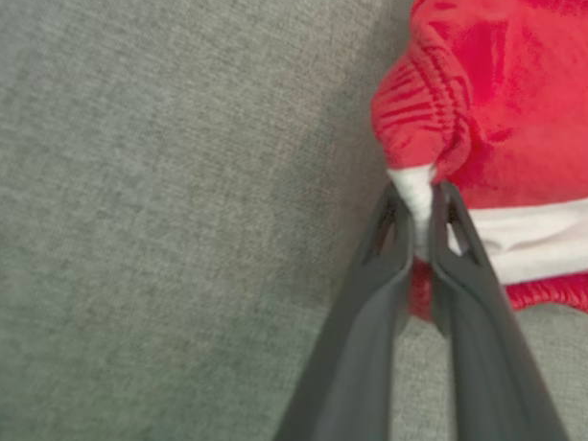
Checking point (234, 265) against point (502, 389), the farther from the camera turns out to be point (234, 265).
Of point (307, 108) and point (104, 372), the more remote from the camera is point (307, 108).
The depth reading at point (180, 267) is 0.106 m.
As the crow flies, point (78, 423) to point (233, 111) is 0.069 m.
